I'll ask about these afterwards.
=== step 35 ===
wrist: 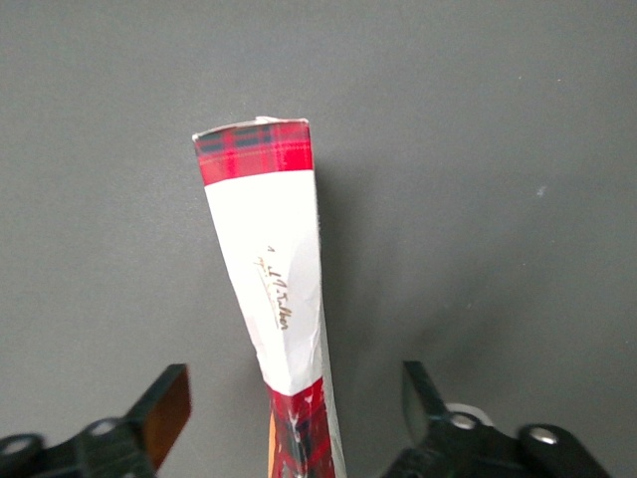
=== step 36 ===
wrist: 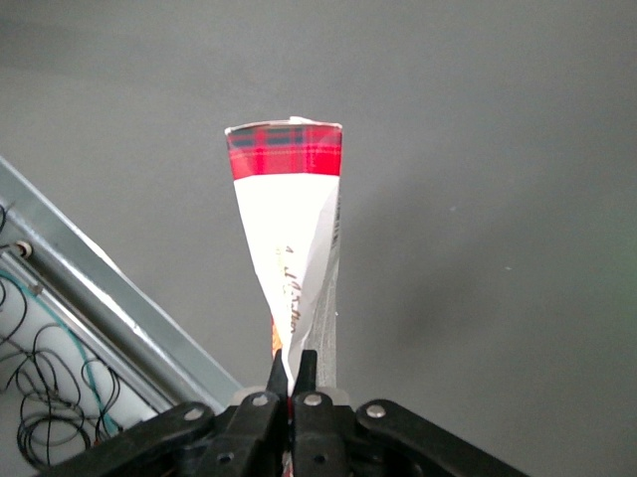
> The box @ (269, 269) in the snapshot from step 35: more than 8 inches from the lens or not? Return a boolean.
false
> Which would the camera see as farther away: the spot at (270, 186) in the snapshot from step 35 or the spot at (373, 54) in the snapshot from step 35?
spot at (373, 54) in the snapshot from step 35
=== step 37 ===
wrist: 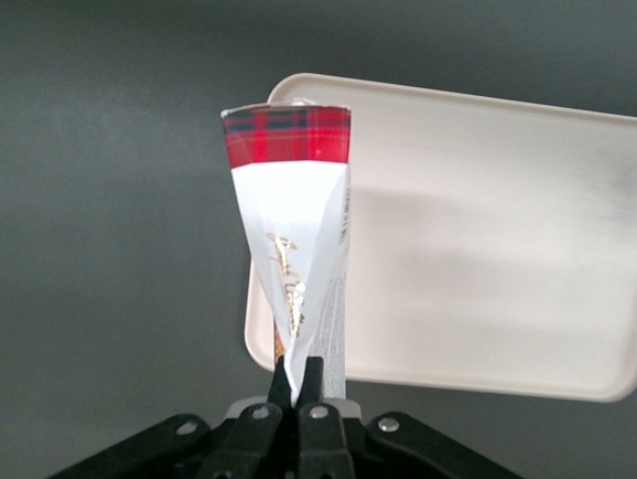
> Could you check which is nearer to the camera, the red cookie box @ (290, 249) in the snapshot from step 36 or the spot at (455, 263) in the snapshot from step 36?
red cookie box @ (290, 249) in the snapshot from step 36
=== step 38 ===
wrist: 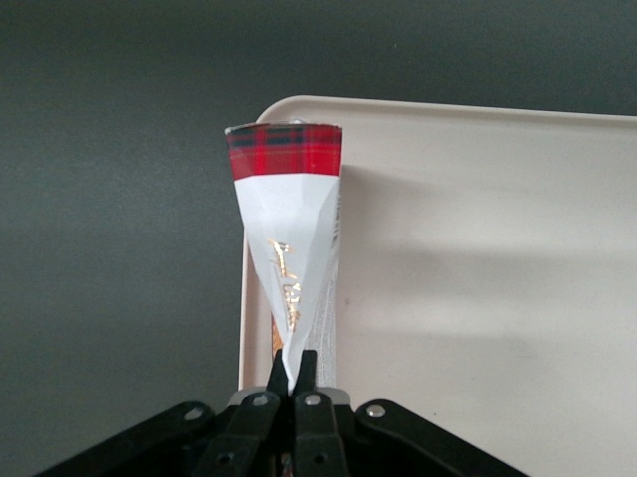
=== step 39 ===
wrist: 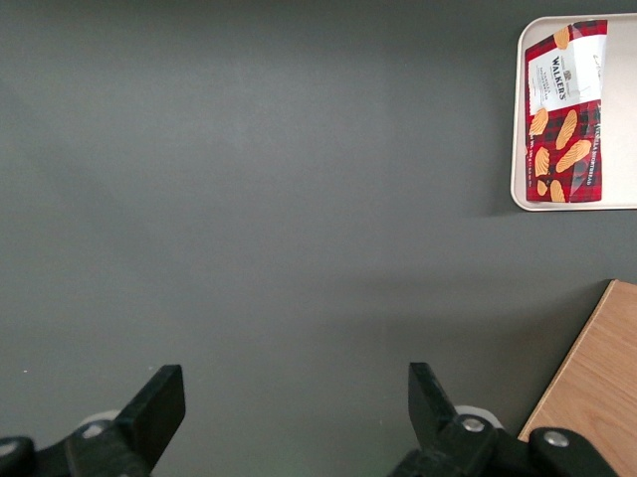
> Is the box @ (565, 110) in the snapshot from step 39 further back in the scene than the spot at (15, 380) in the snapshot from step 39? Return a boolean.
false
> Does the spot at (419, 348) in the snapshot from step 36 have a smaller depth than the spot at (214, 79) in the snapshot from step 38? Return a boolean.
false
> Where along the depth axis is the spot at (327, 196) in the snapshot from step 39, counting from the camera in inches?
22.7
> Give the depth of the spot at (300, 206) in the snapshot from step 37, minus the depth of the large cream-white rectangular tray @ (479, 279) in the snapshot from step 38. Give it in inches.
-4.6
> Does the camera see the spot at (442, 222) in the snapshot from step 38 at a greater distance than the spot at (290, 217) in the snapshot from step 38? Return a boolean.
true
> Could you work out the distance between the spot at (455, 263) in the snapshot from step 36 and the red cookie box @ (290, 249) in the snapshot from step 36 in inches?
17.0
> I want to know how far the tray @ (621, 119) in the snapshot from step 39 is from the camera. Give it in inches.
21.7
